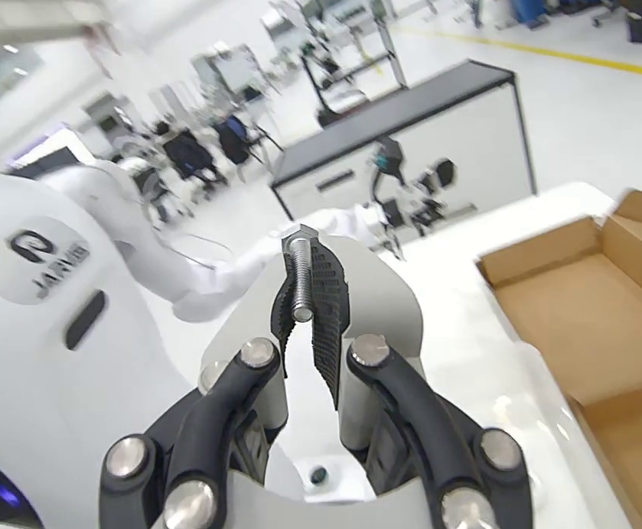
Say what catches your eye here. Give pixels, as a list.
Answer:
- threaded bolt (300,281)

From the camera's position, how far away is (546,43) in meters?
3.634

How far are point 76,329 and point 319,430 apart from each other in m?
0.806

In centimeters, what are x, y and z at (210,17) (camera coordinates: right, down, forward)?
(-164.0, -352.6, 519.6)

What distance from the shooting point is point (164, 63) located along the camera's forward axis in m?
5.450

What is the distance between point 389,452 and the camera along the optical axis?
81 millimetres

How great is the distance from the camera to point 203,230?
12.601 ft

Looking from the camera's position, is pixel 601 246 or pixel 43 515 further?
pixel 601 246

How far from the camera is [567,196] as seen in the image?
0.788 m

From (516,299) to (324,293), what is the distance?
2.031ft

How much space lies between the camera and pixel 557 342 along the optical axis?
1.764ft

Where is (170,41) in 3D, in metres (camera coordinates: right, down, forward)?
(-2.261, -3.258, 5.338)

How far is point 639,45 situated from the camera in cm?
275.4

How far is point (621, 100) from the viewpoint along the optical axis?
7.408 feet

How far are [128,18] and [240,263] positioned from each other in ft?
20.829

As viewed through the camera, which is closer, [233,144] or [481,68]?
[481,68]

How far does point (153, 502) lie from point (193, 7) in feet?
21.432

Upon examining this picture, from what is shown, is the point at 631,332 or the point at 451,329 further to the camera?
the point at 451,329
